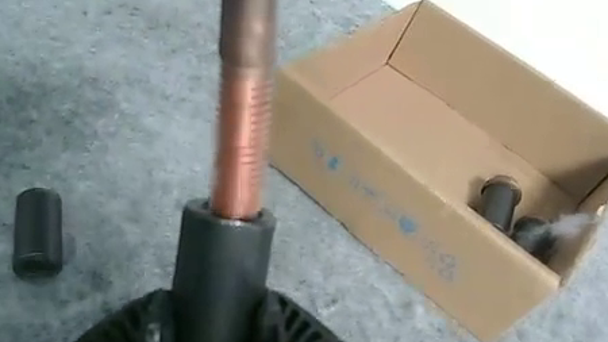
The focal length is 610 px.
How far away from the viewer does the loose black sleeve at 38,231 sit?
23.4 centimeters.
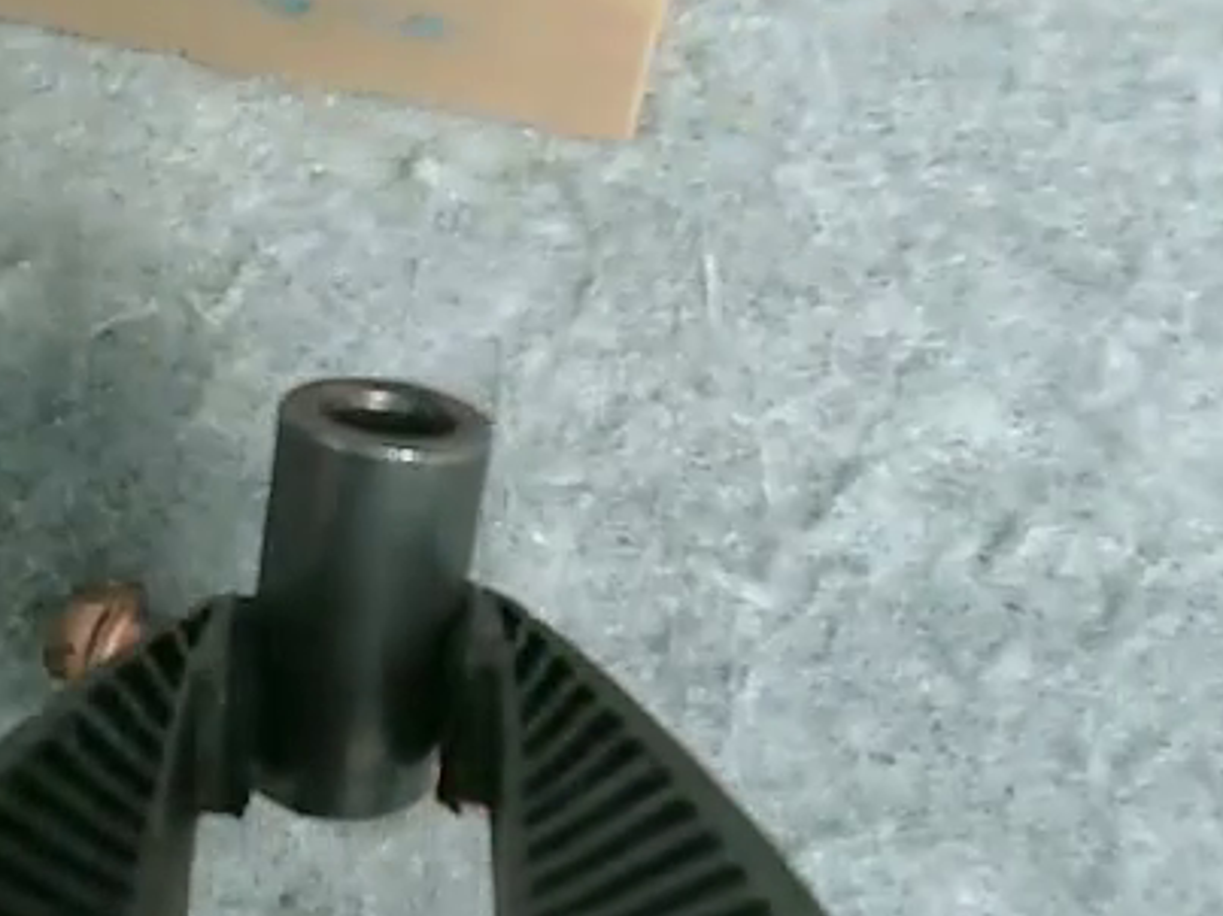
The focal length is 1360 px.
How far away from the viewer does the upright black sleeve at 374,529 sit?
12.0 centimeters.
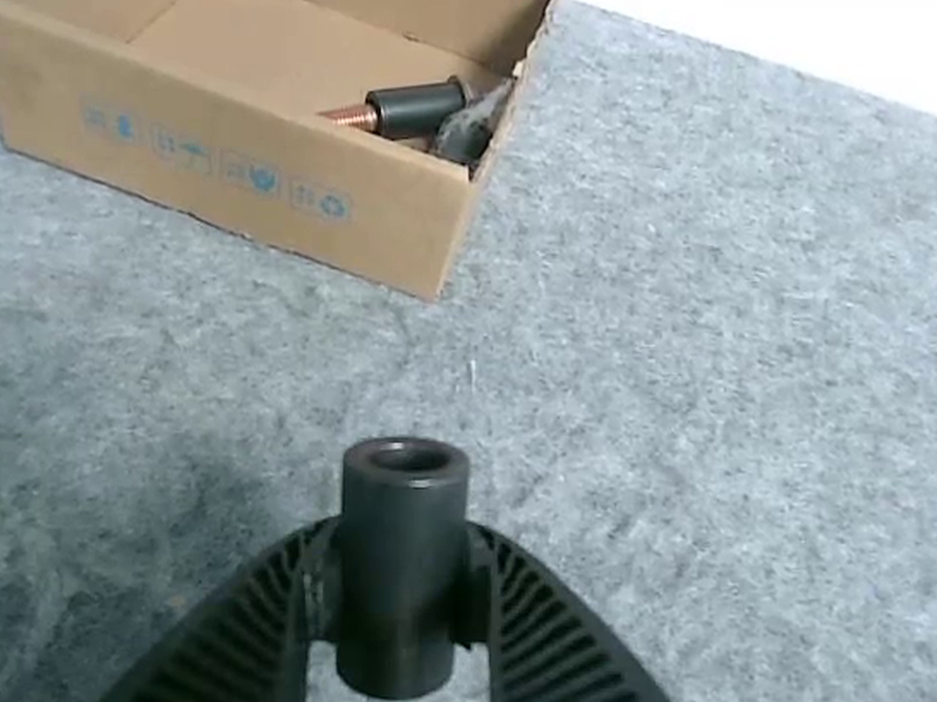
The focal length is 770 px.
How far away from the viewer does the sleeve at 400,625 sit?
11.5 centimeters.
